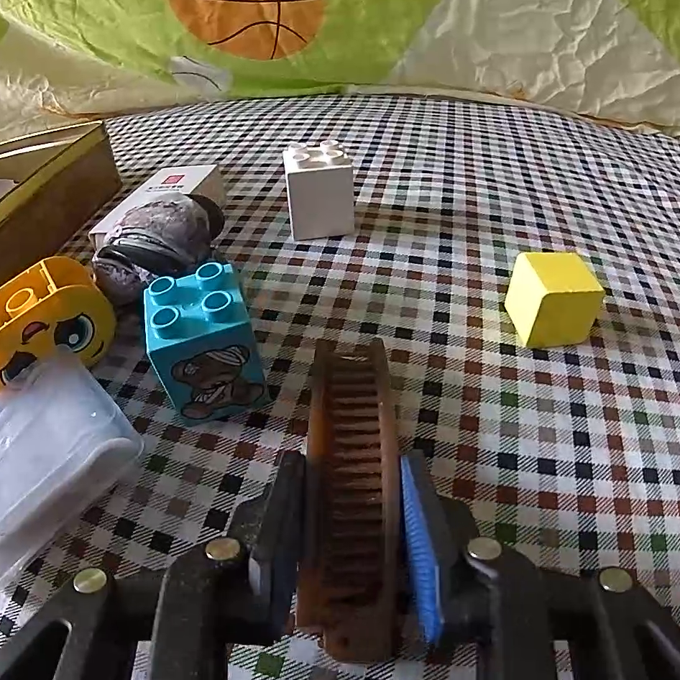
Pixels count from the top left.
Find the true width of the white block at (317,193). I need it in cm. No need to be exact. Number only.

3

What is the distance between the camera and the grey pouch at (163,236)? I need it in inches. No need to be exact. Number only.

6

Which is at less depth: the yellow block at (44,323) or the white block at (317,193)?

yellow block

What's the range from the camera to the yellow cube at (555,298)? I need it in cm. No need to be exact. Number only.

14

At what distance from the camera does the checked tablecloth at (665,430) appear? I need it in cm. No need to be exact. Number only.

13

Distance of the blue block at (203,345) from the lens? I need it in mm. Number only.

120

